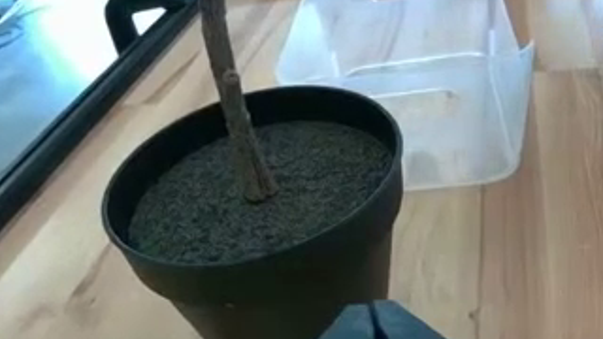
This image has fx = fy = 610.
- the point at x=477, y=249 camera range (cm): 32.1
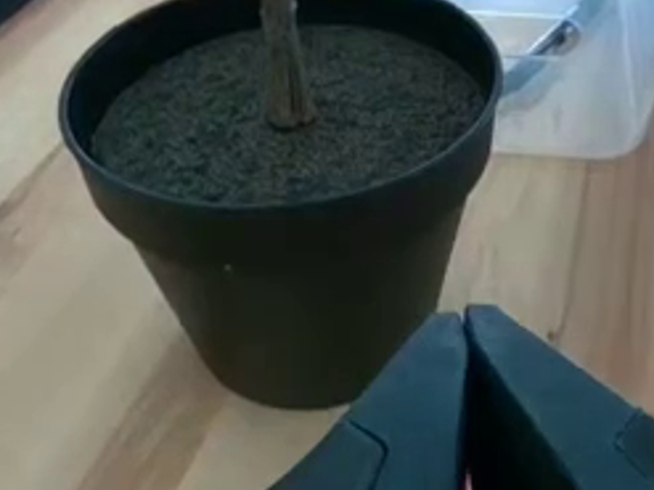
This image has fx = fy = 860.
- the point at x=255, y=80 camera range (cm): 26.4
